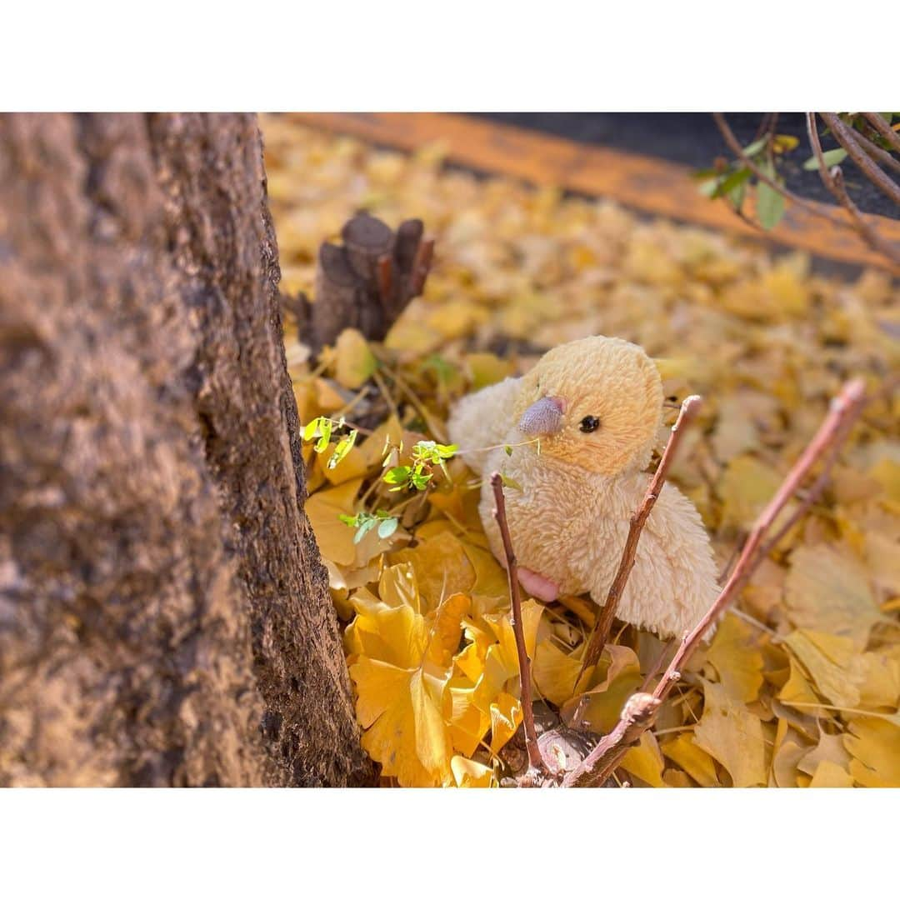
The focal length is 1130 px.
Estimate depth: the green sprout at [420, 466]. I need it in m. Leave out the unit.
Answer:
0.502
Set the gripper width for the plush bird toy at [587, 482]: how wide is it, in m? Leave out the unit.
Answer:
0.105
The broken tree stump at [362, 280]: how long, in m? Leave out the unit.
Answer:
0.114
